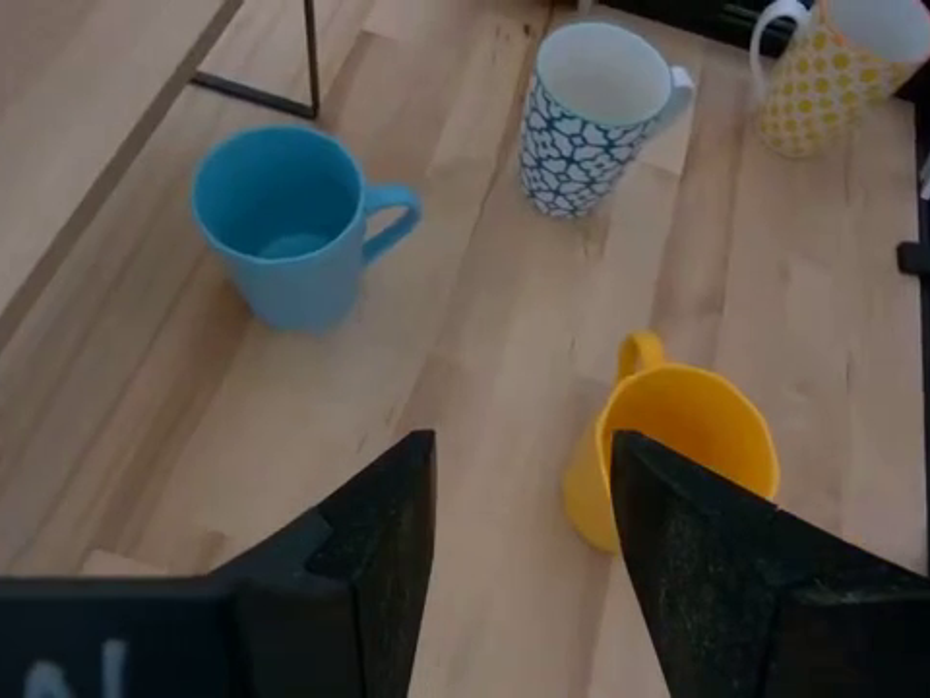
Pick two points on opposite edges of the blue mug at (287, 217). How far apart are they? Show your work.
Real size ≈ 9.9 cm
Edge pixels: (207, 155), (361, 274)
Size in pixels = √((361 − 207)² + (274 − 155)²) = 195 px
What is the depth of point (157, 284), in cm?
38.8
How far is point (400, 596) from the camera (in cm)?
7.8
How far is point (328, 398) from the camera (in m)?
0.376
